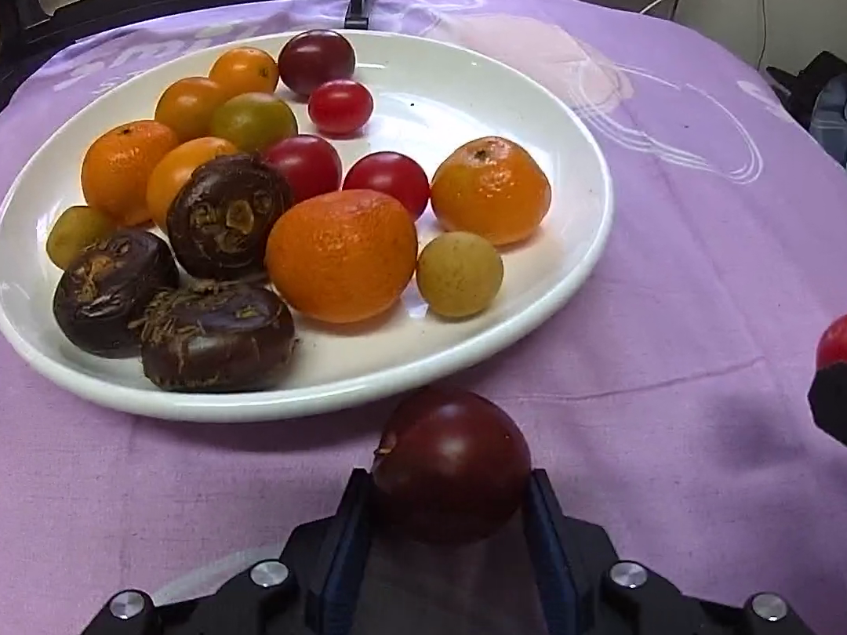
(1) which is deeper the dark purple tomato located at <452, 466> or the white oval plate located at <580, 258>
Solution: The white oval plate.
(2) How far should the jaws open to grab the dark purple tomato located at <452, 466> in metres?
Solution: ~0.037 m.
